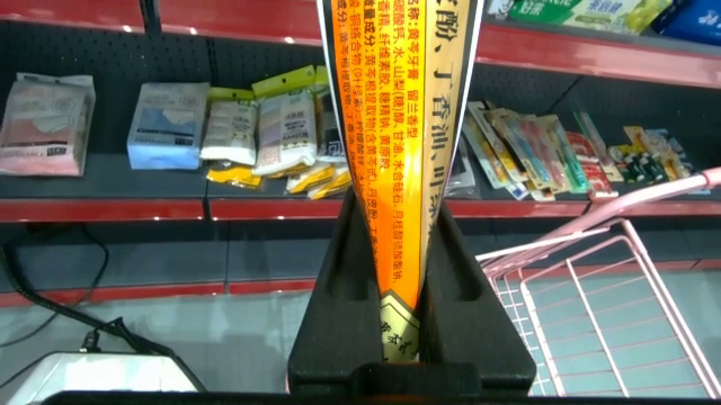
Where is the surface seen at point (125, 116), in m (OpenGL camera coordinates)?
(-0.454, 0.175, -0.727)

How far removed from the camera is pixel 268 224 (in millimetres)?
1094

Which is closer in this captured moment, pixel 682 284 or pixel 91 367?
pixel 91 367

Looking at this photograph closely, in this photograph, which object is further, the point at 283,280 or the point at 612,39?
the point at 283,280

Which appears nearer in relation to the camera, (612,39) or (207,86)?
(612,39)

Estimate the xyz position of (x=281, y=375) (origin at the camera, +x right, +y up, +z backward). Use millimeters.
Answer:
(-212, -480, -1045)

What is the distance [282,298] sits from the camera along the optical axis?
1123 mm

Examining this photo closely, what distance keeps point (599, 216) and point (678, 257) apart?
111.4cm

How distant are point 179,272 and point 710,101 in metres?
1.52

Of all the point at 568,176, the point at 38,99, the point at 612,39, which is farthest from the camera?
the point at 568,176

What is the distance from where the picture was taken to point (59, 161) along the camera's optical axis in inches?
24.91

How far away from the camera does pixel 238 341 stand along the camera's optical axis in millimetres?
1057

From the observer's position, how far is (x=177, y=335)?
102.9cm

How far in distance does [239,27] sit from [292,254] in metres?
0.79

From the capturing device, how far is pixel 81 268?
95.3cm

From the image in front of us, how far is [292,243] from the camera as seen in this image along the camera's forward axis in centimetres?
108.6

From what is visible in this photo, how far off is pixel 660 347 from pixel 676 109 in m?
0.85

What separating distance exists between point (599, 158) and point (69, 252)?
1382 mm

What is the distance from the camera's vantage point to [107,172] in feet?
2.21

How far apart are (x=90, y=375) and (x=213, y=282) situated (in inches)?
12.51

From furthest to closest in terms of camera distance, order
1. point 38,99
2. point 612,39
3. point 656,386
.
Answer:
point 656,386 → point 38,99 → point 612,39

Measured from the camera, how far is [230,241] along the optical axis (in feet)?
3.46

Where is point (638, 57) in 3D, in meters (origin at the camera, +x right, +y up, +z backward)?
(0.354, 0.186, -0.461)
